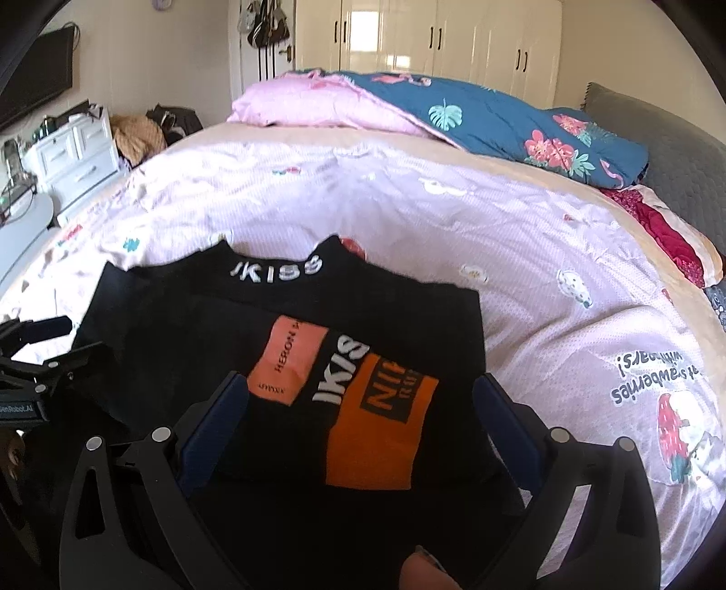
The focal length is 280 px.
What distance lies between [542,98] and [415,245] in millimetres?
2787

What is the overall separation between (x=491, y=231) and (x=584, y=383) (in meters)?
0.238

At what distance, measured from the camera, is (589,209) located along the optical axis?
1.499 feet

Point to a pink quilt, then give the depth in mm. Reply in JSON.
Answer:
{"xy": [314, 103], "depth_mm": 861}

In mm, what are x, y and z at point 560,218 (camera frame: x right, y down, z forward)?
(372, -149, 408)

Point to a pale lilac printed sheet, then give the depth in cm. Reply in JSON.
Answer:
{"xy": [409, 218], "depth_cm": 36.5}

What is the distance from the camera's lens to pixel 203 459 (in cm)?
6.5

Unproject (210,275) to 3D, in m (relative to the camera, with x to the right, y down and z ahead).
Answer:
(-0.151, -0.023, 0.251)

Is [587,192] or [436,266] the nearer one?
[436,266]

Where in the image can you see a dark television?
(36,87)

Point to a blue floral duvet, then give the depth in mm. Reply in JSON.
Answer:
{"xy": [512, 127], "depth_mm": 669}

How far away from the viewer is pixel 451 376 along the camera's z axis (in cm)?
18.3

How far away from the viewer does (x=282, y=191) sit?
0.407m

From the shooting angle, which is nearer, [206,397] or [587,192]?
[206,397]

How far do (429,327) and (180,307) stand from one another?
0.219 meters

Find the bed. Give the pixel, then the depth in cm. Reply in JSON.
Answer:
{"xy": [522, 235], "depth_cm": 34.7}

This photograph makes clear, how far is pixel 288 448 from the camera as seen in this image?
5.69 inches

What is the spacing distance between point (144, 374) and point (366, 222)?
302 millimetres

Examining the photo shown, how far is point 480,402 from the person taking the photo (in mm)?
100

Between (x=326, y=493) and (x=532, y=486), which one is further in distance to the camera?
(x=326, y=493)

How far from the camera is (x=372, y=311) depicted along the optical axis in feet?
0.744

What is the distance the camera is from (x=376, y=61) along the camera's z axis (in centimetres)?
174.6
